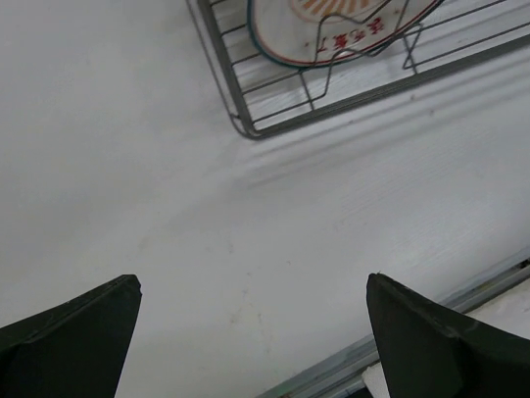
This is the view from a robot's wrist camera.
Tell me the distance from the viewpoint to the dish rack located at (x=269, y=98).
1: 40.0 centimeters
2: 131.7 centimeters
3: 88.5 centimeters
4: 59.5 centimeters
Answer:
1
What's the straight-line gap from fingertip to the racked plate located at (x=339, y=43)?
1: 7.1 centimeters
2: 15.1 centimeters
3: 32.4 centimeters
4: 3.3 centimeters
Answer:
3
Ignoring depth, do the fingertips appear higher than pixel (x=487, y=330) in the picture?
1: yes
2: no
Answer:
1
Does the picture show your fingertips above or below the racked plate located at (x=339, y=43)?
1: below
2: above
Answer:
1
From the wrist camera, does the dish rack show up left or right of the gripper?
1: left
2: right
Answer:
2
